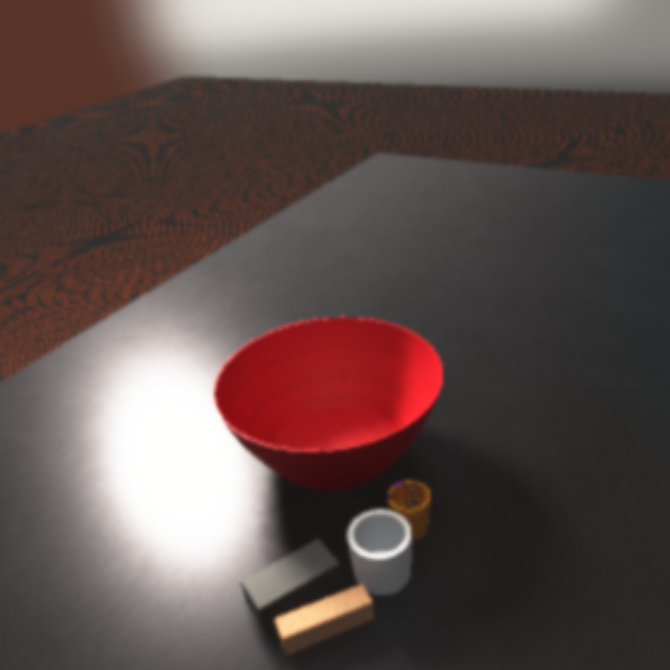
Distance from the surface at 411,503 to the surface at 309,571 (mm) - 109 mm
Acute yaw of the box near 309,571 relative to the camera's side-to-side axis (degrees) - 32°
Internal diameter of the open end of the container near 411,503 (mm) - 30 mm
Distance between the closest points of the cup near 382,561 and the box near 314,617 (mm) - 7 mm
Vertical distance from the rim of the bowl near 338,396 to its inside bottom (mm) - 80 mm
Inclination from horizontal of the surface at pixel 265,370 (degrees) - 65°
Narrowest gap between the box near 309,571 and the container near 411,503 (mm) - 59 mm
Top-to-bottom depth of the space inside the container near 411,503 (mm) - 31 mm
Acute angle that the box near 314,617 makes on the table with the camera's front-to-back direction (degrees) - 72°
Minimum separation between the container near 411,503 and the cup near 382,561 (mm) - 12 mm
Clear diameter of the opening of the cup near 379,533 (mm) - 39 mm
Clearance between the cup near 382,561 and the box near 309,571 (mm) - 10 mm
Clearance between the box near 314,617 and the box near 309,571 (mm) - 10 mm
